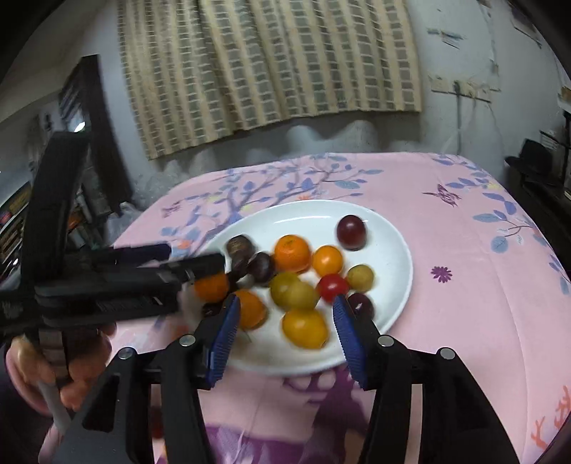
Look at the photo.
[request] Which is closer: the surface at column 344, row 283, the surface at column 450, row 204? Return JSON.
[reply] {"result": "surface at column 344, row 283"}
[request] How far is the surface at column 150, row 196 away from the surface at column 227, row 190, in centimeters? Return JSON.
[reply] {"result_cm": 81.2}
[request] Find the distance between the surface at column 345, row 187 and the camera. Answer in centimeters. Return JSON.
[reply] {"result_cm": 39.7}
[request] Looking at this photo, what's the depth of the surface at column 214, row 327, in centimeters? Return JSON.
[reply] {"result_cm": 8.9}
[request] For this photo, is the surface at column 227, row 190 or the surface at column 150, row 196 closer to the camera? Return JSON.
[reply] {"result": "surface at column 227, row 190"}
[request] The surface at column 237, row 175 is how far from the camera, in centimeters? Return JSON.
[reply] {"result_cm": 56.6}
